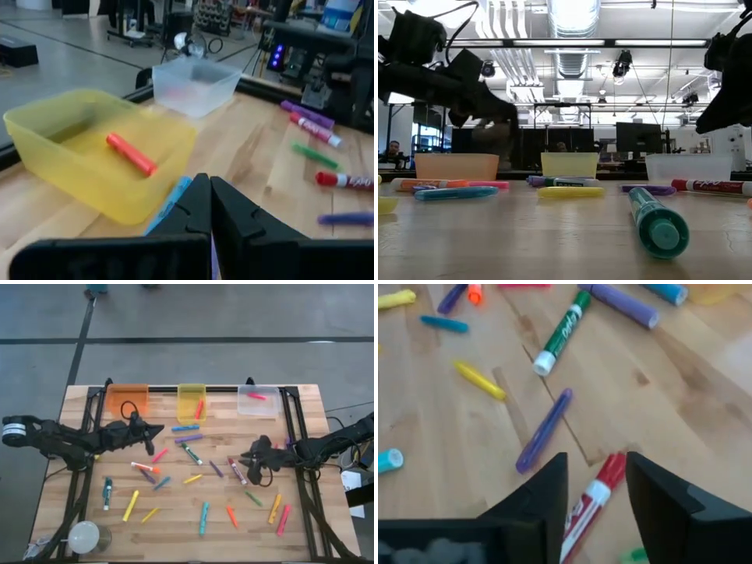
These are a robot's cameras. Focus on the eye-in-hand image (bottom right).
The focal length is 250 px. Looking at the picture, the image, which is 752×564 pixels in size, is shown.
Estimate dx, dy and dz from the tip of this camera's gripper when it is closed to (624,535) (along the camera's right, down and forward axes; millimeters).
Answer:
(25, 58, 63)

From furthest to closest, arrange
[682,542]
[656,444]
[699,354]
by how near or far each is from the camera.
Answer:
[699,354] → [656,444] → [682,542]

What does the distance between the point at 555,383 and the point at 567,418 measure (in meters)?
0.043

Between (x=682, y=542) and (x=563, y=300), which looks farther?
(x=563, y=300)

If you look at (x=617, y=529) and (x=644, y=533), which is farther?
(x=617, y=529)

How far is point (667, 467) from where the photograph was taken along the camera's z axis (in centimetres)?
18.8

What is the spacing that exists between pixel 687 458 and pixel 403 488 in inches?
9.50

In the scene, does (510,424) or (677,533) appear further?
(510,424)

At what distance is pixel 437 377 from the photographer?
0.295m

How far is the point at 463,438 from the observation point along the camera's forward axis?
0.802ft

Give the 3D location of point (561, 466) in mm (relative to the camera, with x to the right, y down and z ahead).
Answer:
(-1, 15, 90)

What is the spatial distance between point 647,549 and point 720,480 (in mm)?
122

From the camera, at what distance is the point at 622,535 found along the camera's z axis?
0.172 m

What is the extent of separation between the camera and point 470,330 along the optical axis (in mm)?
325

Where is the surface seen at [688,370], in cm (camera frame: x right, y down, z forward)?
(11.3, -4.9, 22.5)

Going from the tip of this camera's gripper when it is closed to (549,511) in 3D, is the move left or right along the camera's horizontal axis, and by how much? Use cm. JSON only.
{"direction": "left", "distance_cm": 2.0}

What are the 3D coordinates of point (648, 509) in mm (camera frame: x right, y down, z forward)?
(27, 28, 82)

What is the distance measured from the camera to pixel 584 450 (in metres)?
0.210

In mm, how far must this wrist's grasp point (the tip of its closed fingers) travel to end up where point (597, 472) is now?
93

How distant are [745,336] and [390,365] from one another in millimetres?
402

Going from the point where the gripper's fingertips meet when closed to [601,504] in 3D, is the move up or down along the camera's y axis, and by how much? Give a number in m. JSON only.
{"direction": "down", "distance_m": 0.040}

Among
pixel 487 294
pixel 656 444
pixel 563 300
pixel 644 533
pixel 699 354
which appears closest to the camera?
pixel 644 533

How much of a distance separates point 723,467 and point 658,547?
0.135 m

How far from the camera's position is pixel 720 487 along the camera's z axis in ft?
0.565

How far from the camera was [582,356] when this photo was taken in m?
0.262

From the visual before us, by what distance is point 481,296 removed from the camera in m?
0.358

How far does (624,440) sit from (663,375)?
75mm
